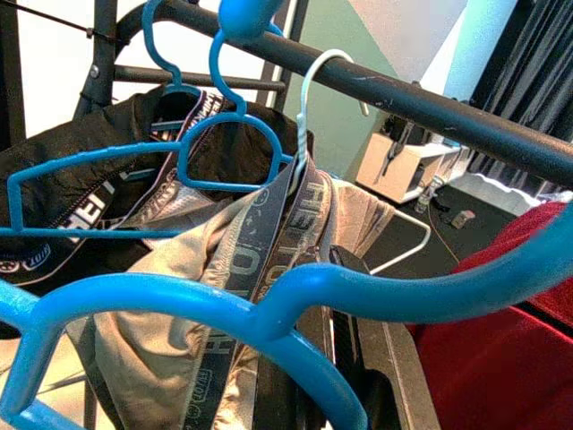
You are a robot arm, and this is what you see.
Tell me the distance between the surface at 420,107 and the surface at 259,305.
Straight line: 17.3 centimeters.
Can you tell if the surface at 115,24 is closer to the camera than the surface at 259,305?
No.
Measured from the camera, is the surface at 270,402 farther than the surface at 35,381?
No.
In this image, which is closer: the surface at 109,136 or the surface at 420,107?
The surface at 420,107 is closer to the camera.
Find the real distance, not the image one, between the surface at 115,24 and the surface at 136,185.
I'd say 13.2 centimeters.
